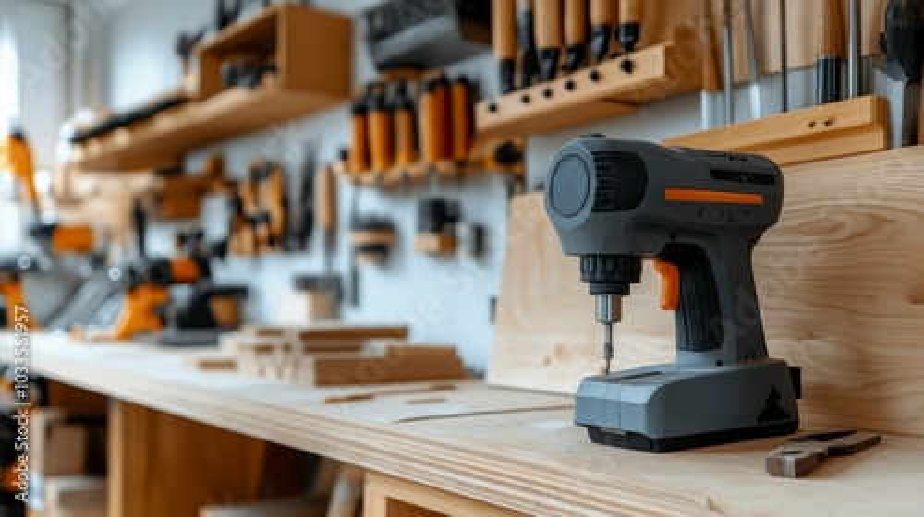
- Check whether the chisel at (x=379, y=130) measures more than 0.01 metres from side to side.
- Yes
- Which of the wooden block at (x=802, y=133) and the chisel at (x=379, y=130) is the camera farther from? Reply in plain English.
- Out of the wooden block at (x=802, y=133) and the chisel at (x=379, y=130), the one further from the camera is the chisel.
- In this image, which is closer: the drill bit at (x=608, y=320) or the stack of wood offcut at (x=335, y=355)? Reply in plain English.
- Comparing the drill bit at (x=608, y=320) and the stack of wood offcut at (x=335, y=355), the smaller distance from the camera belongs to the drill bit.
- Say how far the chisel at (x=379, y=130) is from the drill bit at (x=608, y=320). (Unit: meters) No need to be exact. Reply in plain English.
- The vector from the chisel at (x=379, y=130) to the drill bit at (x=608, y=320) has a length of 0.8 metres.
